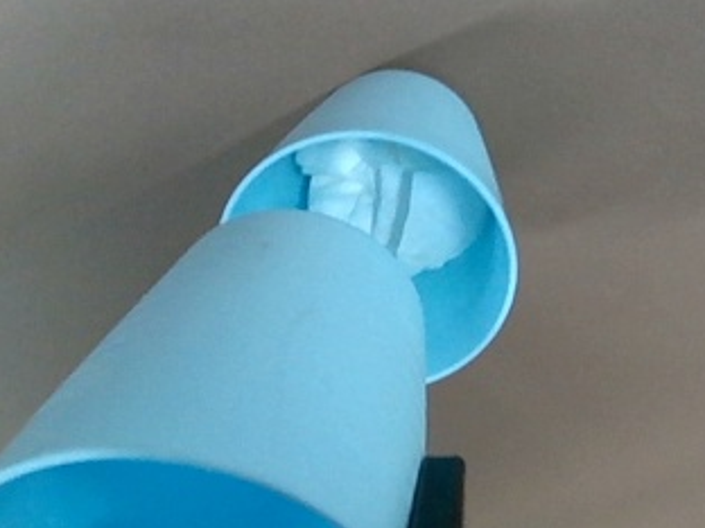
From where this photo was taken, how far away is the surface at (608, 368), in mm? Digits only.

328

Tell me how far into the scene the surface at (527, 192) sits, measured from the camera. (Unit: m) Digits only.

0.296

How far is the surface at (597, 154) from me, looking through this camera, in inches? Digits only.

11.2

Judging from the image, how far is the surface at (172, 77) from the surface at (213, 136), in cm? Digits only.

2.3

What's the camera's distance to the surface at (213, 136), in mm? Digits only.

300

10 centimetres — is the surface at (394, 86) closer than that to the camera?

no

